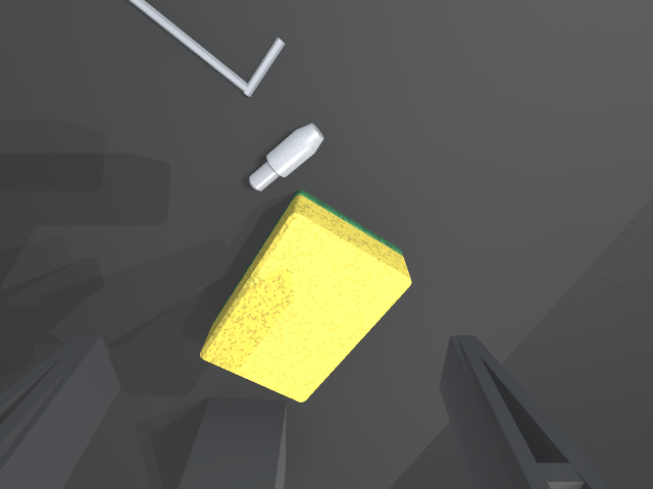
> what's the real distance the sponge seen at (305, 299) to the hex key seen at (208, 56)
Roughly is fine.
That's roughly 11 cm.
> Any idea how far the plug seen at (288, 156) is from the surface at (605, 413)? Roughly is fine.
150 cm or so.
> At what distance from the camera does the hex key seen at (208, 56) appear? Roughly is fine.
That's 15 cm.
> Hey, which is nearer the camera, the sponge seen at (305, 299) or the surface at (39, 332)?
the sponge seen at (305, 299)
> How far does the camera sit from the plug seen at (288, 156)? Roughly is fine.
About 16 cm from the camera.
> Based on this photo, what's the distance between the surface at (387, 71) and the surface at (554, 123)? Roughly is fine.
8 cm or so.
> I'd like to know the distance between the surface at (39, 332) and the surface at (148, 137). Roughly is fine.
Roughly 15 cm in a straight line.
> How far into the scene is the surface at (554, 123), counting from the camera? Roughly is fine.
I'd estimate 16 cm.
